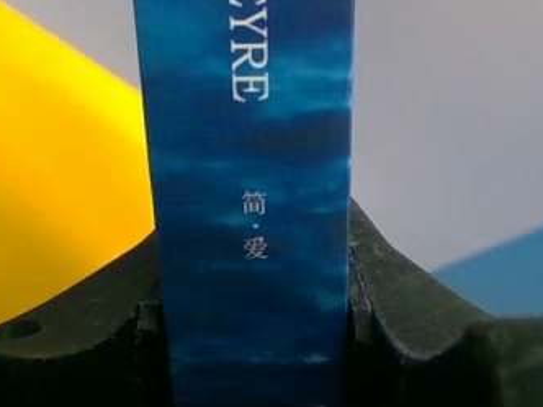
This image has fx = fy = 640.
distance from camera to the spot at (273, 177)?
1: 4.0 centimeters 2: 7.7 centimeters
2
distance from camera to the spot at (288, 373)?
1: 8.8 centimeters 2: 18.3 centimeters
1
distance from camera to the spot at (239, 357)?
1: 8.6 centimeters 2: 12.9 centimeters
1
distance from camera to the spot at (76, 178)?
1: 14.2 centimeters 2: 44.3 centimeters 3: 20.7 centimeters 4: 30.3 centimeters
4
